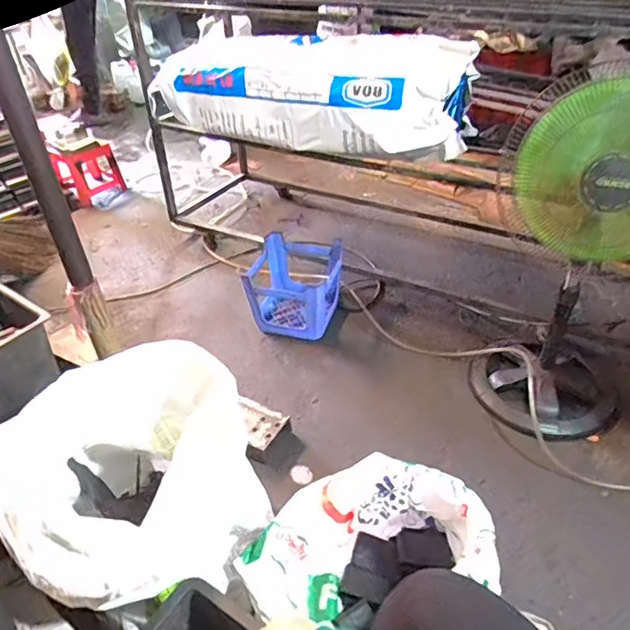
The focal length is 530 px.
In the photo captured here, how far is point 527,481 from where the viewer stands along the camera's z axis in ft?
4.459

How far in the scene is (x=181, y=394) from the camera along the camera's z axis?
2.979ft

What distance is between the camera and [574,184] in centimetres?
105.1

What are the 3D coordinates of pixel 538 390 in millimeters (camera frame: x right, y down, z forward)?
(635, 214, 1494)

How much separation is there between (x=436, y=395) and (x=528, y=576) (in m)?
0.574

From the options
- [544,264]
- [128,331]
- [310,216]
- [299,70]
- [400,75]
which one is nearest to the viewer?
[400,75]

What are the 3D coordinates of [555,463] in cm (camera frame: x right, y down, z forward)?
(61.3, 37.8, 134.4)

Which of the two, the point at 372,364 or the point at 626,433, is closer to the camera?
the point at 626,433

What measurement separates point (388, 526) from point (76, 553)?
706 mm

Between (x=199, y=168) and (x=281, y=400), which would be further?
(x=199, y=168)

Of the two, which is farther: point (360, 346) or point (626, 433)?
point (360, 346)

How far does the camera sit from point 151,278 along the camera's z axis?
2175 millimetres

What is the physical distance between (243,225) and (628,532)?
73.79 inches

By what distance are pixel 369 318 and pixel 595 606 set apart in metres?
0.977

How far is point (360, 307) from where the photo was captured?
178.8 centimetres

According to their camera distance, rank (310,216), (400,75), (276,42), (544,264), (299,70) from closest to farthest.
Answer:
(400,75)
(299,70)
(276,42)
(544,264)
(310,216)

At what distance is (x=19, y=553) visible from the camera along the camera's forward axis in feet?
2.096

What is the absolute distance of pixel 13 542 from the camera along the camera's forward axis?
2.094 ft

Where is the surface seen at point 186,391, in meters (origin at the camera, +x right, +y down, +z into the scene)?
(-0.222, 0.131, 0.909)

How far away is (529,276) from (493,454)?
3.232ft

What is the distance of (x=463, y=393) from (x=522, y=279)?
2.565ft

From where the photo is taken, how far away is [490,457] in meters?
1.421

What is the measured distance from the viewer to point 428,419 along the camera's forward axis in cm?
156.0
